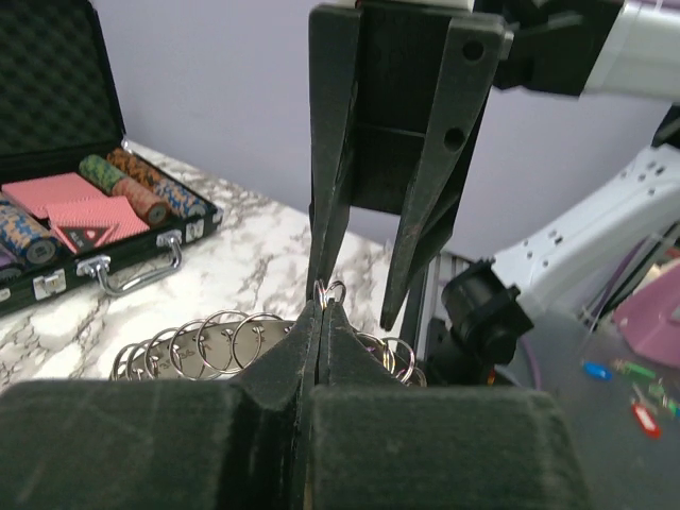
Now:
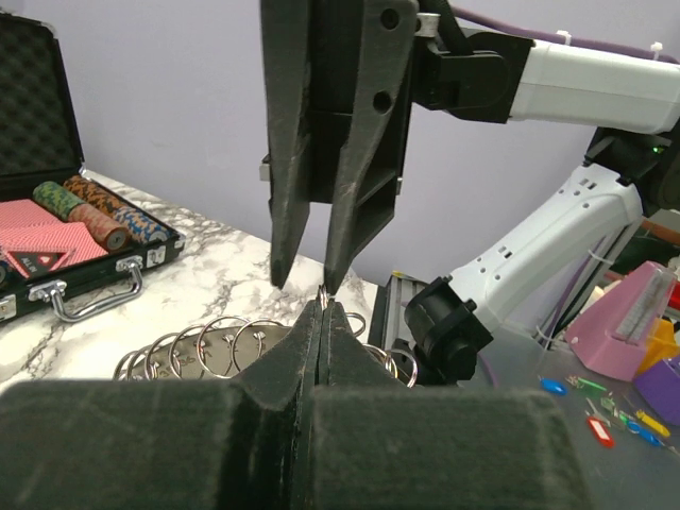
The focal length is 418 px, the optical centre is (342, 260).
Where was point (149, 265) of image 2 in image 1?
[188, 239]
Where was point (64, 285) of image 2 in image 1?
[108, 260]
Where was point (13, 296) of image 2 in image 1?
[62, 271]
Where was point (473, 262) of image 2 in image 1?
[519, 246]
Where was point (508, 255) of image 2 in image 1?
[559, 240]
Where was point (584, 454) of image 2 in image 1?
[627, 443]
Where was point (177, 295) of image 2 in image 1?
[216, 269]
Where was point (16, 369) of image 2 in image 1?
[67, 340]
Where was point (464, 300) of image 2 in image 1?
[507, 286]
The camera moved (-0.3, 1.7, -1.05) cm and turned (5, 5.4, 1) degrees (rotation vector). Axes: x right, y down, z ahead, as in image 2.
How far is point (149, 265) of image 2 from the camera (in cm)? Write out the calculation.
In image 1: (188, 239)
Lens distortion: small
Without the rotation = (188, 239) rotated by (-5, -5.4, -1) degrees = (142, 279)
Disparity in y = 279 - 265 = 14 px
Pixels from centre = 279 - 260 = 19 px
Depth = (focal length * move down - pixels from centre * move ahead) / disparity = (418 * 1.7 - 19 * (-1.05)) / 14 = (710.6 - (-19.95)) / 14 = 730.55 / 14 = 52.2 cm
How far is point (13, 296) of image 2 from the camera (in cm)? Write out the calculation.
In image 1: (62, 271)
Lens distortion: small
Without the rotation = (62, 271) rotated by (-5, -5.4, -1) degrees = (-1, 316)
Disparity in y = 316 - 296 = 20 px
Pixels from centre = 316 - 260 = 56 px
Depth = (focal length * move down - pixels from centre * move ahead) / disparity = (418 * 1.7 - 56 * (-1.05)) / 20 = (710.6 - (-58.8)) / 20 = 769.4 / 20 = 38.5 cm
